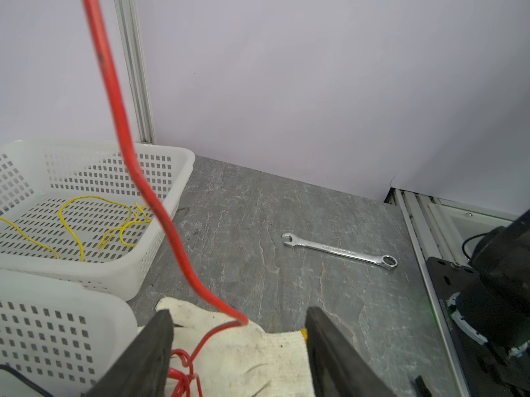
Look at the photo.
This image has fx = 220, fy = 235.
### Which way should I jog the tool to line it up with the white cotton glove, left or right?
Right.

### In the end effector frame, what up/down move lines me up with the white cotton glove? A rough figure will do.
158mm down.

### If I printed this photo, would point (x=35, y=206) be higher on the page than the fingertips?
Yep.

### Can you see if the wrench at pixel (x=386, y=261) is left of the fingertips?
Nope.

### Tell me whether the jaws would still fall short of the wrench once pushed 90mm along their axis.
Yep.

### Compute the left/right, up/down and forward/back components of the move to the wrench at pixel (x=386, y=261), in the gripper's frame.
244mm right, 159mm down, 209mm forward.

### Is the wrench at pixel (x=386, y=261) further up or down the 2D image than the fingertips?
Up.

